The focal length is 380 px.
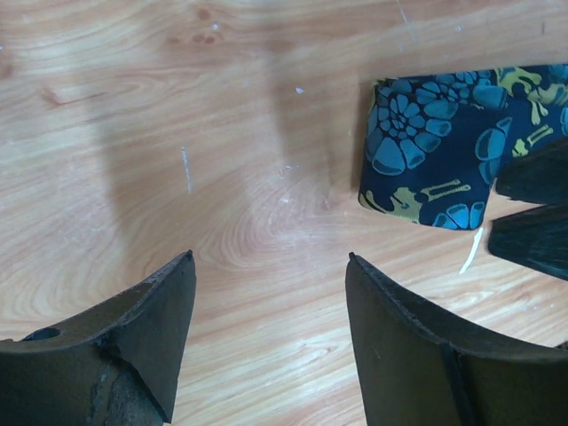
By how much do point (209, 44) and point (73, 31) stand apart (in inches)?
2.31

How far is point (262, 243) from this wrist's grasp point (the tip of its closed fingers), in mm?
63

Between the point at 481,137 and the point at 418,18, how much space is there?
0.290 feet

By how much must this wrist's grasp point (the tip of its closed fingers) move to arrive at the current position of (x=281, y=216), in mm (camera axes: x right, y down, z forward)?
(4, -17, 63)

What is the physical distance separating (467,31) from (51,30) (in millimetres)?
217

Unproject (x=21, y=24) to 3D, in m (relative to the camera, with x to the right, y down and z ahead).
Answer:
(-0.109, -0.079, 0.156)

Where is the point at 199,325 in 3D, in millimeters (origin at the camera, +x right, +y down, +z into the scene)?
(-47, 62, 210)

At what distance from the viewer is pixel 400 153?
18.2 cm

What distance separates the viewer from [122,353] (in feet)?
0.243

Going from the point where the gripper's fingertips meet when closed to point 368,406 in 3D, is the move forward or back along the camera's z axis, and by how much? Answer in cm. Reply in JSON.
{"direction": "back", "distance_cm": 3.5}

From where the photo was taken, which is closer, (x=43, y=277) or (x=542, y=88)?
(x=43, y=277)

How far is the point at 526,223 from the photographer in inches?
4.58

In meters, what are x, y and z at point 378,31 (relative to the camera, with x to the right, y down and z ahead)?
(0.051, -0.098, 0.207)

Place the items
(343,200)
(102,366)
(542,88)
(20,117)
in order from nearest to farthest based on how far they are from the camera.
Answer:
(102,366), (20,117), (343,200), (542,88)

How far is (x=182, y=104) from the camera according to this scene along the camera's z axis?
0.601 feet

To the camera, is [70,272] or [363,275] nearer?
[363,275]

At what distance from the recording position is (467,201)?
17.6 cm

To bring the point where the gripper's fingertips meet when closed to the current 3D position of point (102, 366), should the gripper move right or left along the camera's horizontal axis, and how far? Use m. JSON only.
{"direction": "left", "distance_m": 0.027}

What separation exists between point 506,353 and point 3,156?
0.637ft

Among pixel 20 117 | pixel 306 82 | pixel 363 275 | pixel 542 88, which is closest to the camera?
pixel 363 275

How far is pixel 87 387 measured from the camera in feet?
0.197

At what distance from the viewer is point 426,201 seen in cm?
17.9

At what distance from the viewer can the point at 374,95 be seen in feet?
0.700

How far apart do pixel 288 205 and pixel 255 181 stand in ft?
0.078

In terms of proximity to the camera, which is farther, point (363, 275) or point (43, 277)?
point (43, 277)

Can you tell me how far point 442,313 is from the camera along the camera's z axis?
0.091 m

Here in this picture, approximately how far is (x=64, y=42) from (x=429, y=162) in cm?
17.0
